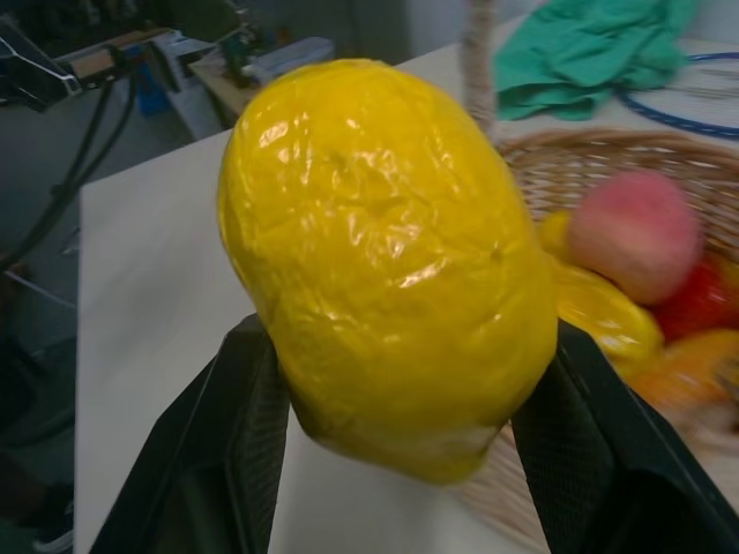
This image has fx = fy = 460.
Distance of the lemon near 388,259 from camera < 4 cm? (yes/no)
No.
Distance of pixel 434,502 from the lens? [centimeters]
Roughly 23.0 cm.
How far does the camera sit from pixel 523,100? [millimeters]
Roughly 521 mm.
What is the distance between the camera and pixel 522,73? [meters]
Roughly 0.538 m.
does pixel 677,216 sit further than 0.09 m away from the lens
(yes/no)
Yes.
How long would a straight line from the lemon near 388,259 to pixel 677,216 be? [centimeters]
Roughly 22.0 cm.
